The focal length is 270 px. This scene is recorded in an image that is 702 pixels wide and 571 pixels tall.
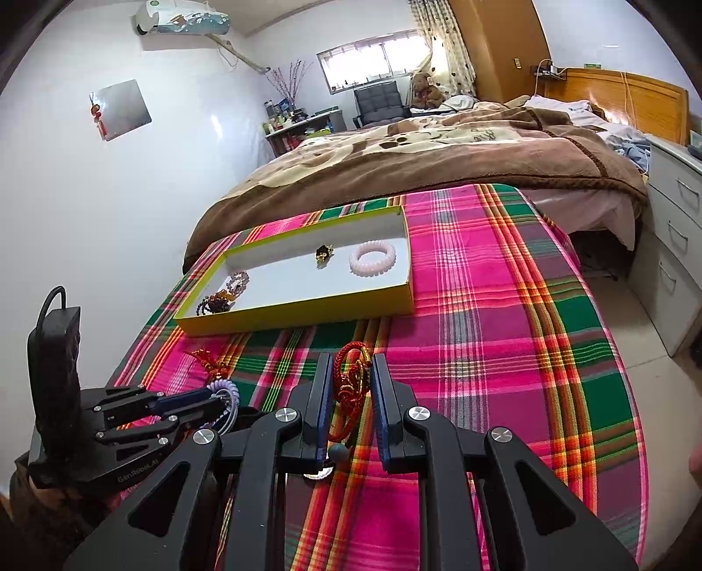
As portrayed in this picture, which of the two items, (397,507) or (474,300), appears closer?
(397,507)

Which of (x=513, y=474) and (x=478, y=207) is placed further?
(x=478, y=207)

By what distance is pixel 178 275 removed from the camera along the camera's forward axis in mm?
1458

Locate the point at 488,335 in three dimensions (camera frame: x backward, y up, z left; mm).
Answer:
(-180, -30, -104)

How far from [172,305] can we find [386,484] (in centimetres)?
42.4

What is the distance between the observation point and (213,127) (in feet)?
5.519

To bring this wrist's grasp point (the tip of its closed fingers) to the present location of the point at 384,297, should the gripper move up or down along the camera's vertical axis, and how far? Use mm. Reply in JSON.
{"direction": "up", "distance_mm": 34}

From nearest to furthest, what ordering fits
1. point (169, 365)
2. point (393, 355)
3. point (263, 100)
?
point (393, 355) → point (169, 365) → point (263, 100)

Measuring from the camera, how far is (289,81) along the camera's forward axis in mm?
2244

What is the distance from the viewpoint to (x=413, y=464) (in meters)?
0.063

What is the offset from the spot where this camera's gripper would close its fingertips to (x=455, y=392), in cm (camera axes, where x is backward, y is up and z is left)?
(-2.9, -2.7, -6.8)

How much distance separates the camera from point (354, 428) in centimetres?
16.1

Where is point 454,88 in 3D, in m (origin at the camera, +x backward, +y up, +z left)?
(-1.945, 2.049, -1.050)

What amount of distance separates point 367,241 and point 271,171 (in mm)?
912

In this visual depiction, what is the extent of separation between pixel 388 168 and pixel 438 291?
634 mm

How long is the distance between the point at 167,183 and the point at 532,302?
75.09 inches

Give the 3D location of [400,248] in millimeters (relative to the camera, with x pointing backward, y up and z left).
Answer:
(-299, 52, -58)

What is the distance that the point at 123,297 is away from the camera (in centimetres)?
108.3

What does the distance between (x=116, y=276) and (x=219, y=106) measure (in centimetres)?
167.6

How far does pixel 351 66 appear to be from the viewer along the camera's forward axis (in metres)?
2.115

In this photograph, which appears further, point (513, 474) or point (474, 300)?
point (474, 300)

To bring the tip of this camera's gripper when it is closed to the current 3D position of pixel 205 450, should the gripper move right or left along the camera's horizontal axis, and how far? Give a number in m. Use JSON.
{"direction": "left", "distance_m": 0.039}

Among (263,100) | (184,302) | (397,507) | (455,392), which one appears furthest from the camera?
(263,100)

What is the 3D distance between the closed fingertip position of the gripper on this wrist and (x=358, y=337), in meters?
0.091

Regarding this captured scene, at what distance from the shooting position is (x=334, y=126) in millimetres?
2353

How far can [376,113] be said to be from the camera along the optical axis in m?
2.230

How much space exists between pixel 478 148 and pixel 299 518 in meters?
0.957
